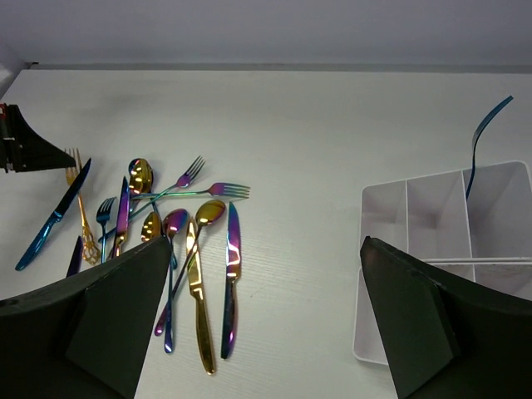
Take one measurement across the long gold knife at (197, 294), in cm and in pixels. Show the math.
Actual size: about 20.1 cm
Edge pixels: (188, 226), (209, 374)
Size in the image = sqrt((209 - 188)^2 + (374 - 226)^2) = 149 px
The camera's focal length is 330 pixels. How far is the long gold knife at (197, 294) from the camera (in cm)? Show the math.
Depth = focal length * actual size / size in the image = 330 * 20.1 / 149 = 44.5 cm
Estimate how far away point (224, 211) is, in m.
0.494
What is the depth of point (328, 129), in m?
0.523
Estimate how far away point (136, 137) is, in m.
0.607
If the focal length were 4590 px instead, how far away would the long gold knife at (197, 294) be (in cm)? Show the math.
Depth = focal length * actual size / size in the image = 4590 * 20.1 / 149 = 619.2 cm
